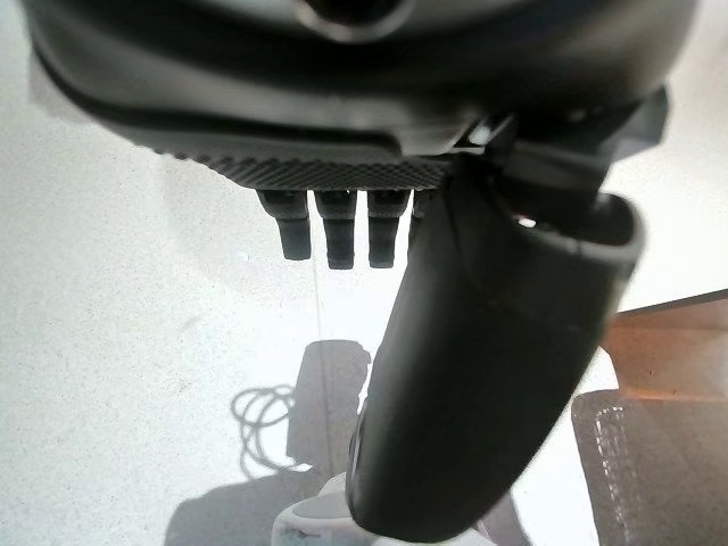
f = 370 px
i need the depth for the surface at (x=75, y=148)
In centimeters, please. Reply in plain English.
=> It's 66.8cm away.
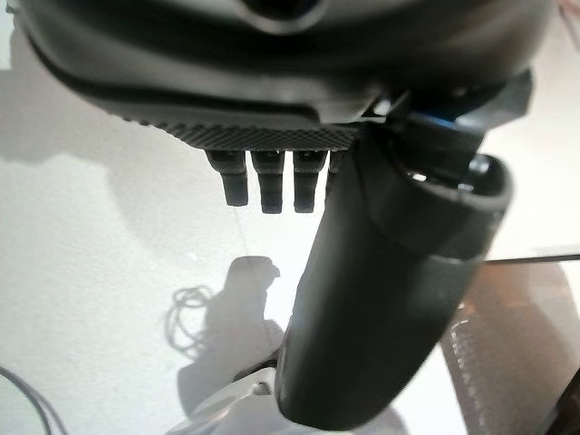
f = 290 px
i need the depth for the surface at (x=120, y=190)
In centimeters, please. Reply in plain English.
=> It's 65.8cm away.
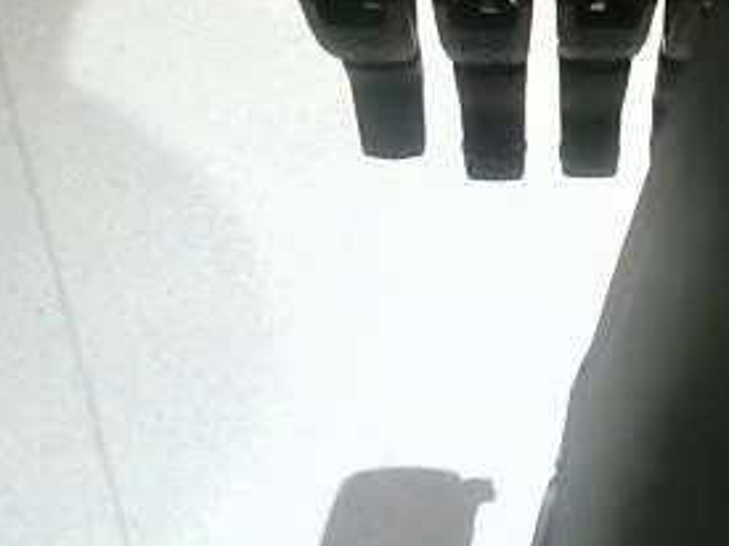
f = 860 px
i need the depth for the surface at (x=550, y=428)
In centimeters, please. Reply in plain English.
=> It's 66.0cm away.
